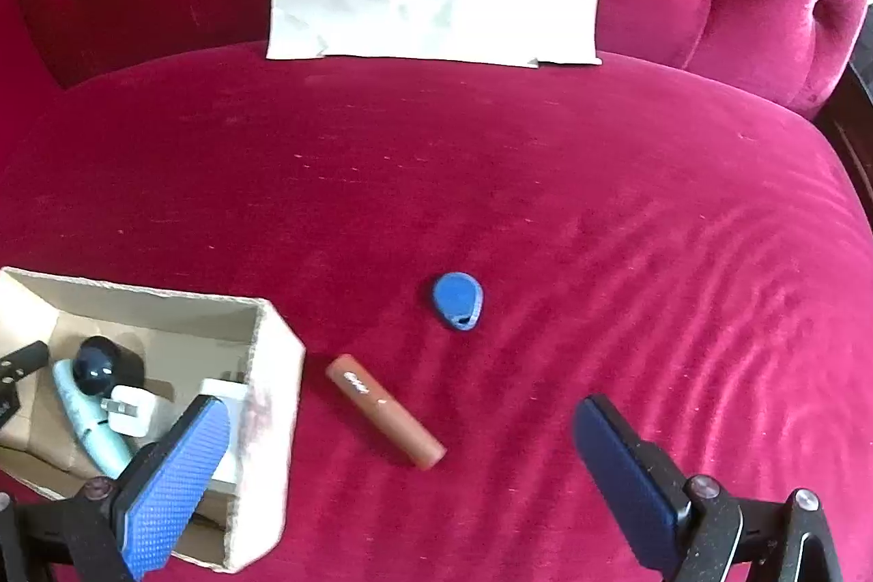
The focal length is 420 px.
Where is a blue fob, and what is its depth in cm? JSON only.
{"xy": [456, 301], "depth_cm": 23.2}
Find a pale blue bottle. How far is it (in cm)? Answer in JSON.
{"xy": [91, 424], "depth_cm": 18.4}
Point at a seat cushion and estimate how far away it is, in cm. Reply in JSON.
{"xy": [616, 227], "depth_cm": 24.9}
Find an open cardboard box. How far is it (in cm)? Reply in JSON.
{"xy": [267, 418], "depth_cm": 17.5}
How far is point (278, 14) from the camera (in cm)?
30.9
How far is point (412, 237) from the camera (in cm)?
25.4
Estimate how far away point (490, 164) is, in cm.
27.2
